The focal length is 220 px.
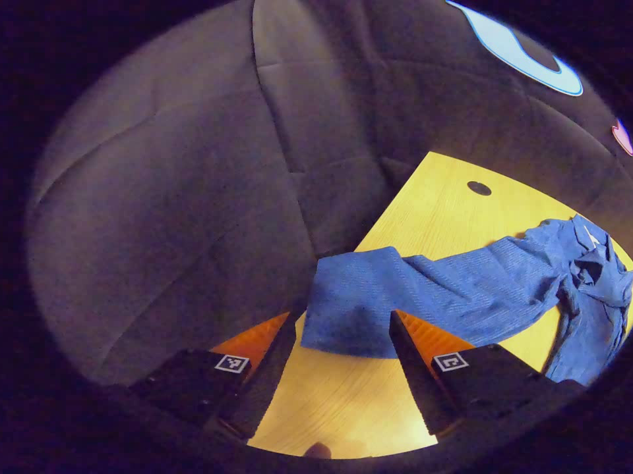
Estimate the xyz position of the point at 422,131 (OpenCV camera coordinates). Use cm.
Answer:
(22.0, -26.6, 36.2)

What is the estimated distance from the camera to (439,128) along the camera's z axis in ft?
1.083

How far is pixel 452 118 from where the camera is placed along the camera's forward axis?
0.293m

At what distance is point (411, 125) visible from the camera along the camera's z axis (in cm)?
36.4

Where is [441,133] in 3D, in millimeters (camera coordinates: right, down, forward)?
(255, -254, 339)

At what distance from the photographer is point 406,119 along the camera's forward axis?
1.177 ft

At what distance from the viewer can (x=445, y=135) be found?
33.6cm

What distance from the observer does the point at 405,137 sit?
0.401 meters

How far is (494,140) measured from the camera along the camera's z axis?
266mm

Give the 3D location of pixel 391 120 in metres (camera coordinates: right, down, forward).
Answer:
(0.157, -0.298, 0.378)

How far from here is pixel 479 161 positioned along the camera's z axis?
13.12 inches

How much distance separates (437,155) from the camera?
39.8cm
